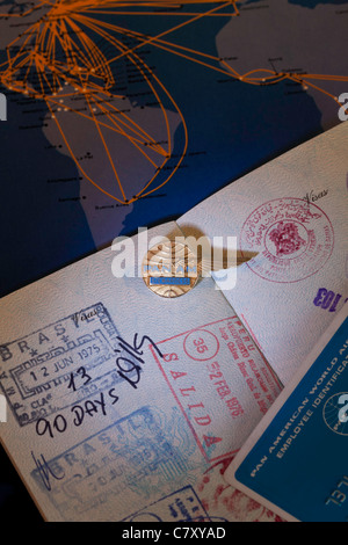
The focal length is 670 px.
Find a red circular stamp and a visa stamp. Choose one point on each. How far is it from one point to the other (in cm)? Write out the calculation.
Red circular stamp: pixel (287, 239), depth ≈ 30.6 cm
Visa stamp: pixel (121, 466), depth ≈ 28.6 cm
Gap in the image plane ≈ 12.3 cm
Depth gap = 30.6 - 28.6 = 2.0 cm
Distance = √(gap in the image plane² + depth gap²) = √(12.3² + 2.0²) = 12.5 cm
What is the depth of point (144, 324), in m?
0.298
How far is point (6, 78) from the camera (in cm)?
32.4
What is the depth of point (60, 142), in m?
0.318
